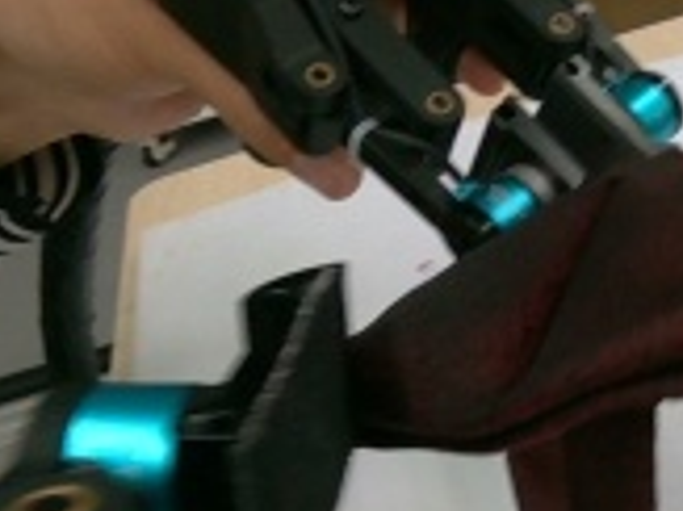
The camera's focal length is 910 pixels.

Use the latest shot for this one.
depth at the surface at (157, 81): 22.7 centimeters
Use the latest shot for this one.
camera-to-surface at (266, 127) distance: 19.6 centimeters
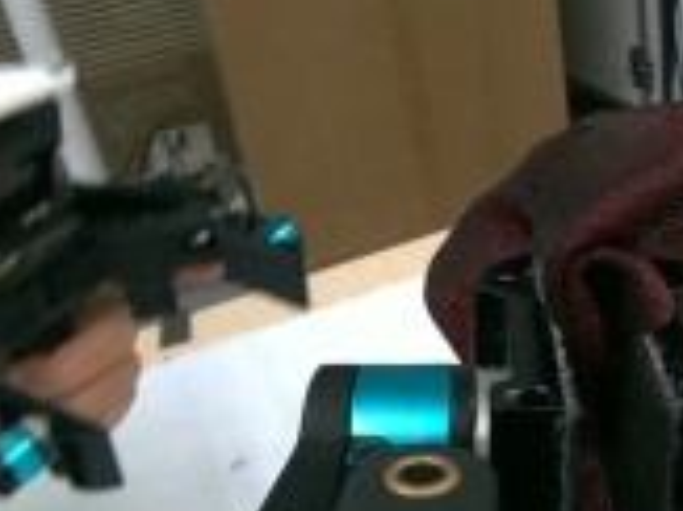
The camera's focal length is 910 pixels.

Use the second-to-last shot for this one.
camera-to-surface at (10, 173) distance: 28.8 centimeters
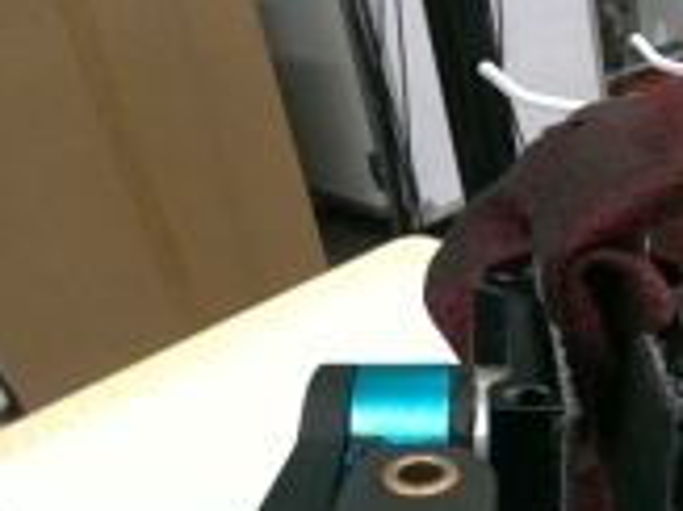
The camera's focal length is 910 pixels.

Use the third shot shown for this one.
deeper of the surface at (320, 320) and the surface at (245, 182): the surface at (245, 182)
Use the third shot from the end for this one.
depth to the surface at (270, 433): 7.5 centimeters
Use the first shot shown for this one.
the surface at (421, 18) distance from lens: 21.2 centimeters
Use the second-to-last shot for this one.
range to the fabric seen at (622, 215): 9.2 centimeters
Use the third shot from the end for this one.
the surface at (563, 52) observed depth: 18.4 centimeters
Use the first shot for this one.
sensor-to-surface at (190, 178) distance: 58.9 centimeters
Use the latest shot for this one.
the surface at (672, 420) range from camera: 7.7 centimeters
